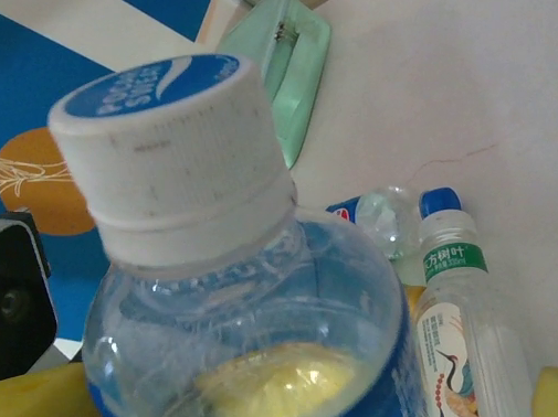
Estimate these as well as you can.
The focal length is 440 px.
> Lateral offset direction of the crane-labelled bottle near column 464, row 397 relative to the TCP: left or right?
Right, I think.
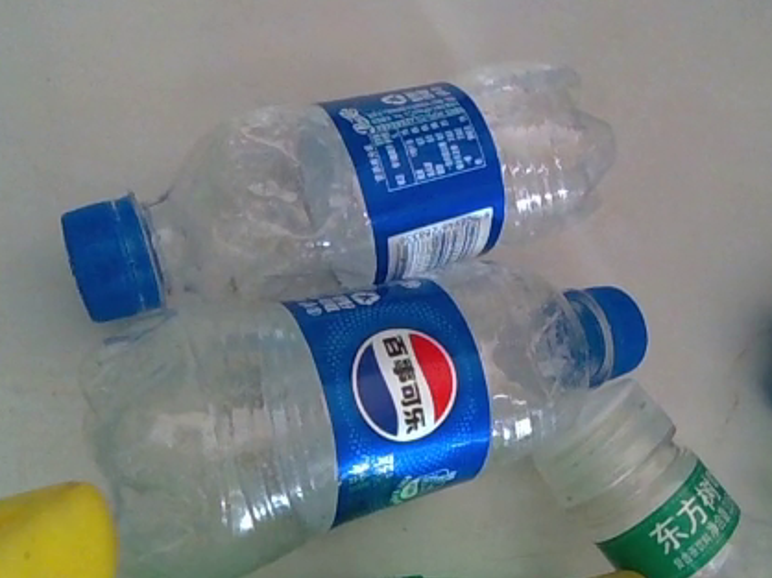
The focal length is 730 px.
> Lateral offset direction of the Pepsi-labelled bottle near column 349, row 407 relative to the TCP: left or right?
Left, I think.
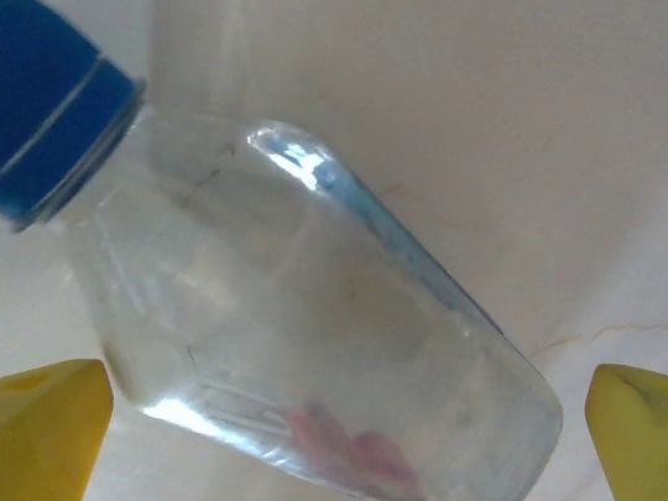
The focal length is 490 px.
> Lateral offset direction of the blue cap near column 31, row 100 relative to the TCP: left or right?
Left, I think.
